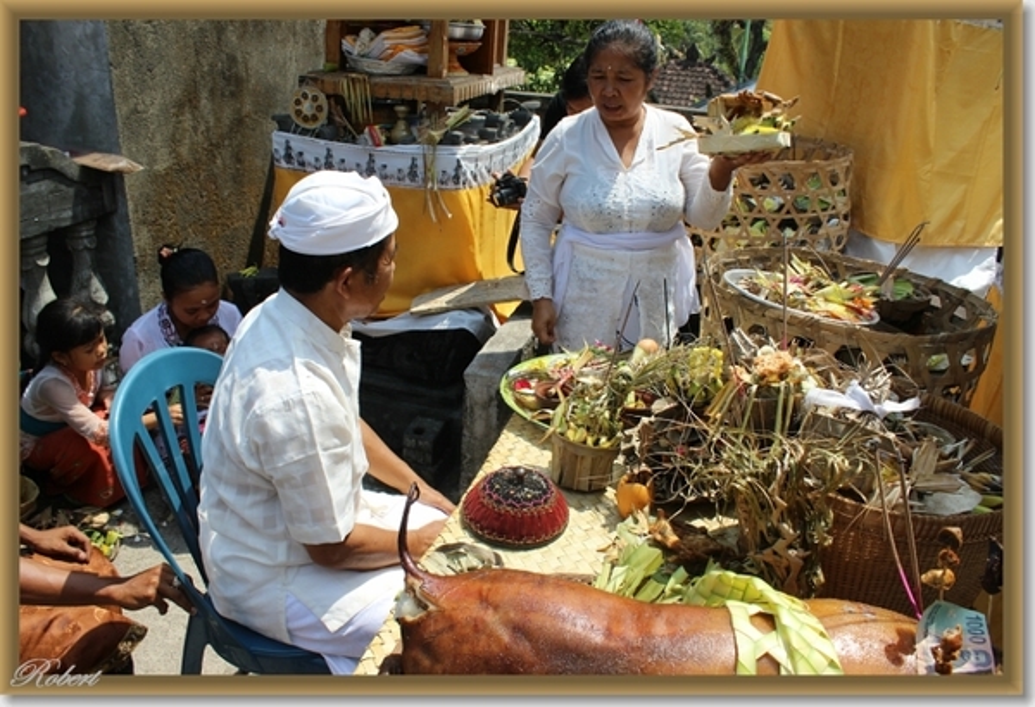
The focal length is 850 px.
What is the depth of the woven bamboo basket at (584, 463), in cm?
264.5
